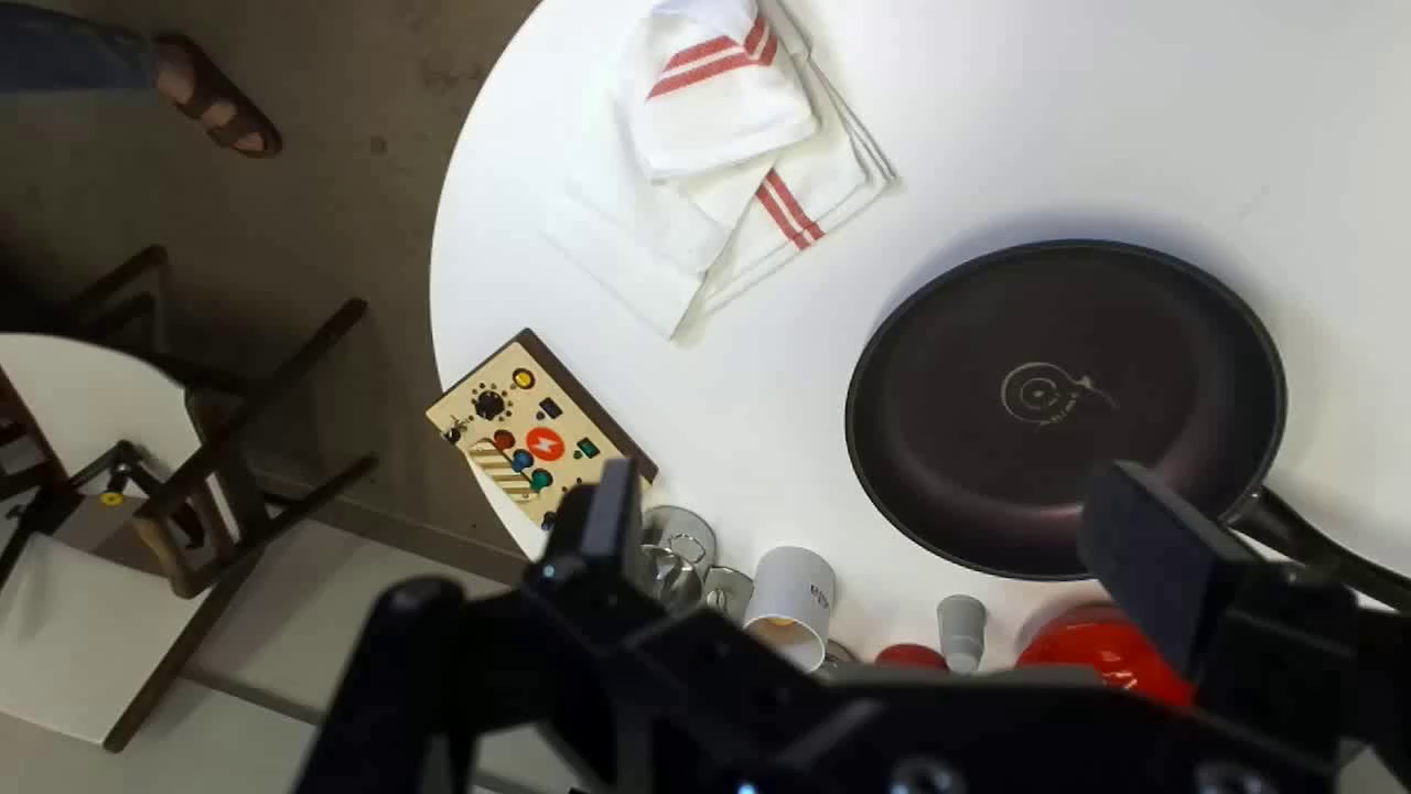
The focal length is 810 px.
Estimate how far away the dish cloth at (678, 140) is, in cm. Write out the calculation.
Physical span ≈ 20.3 cm
Edges: (623, 58), (768, 273)
Span in pixels = sqrt((768 - 623)^2 + (273 - 58)^2) = 259 px
Depth = focal length * physical span / span in pixels = 810 * 20.3 / 259 = 63.5 cm
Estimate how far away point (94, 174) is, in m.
1.91
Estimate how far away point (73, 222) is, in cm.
200.2
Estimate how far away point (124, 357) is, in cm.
140.0
